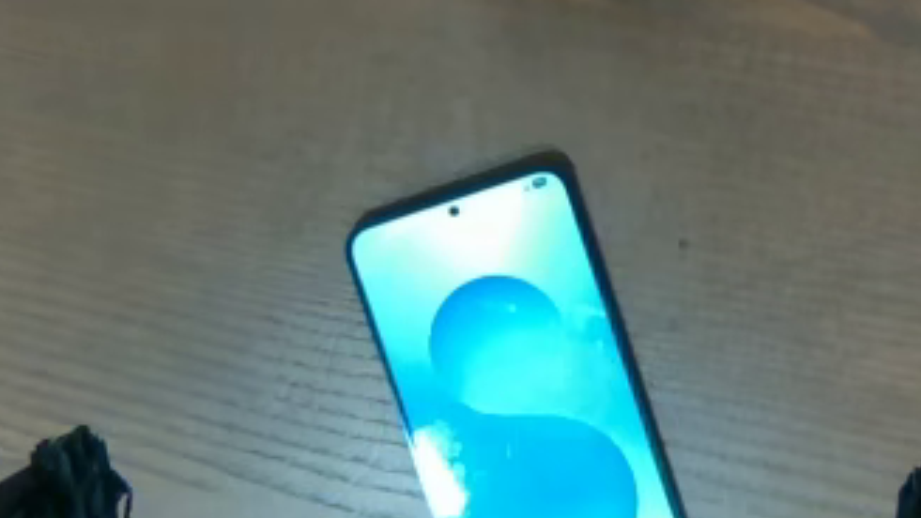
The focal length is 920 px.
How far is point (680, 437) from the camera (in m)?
0.298
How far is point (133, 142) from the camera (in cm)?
30.1
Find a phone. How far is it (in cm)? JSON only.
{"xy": [550, 496], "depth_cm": 29.2}
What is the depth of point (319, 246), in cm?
30.0
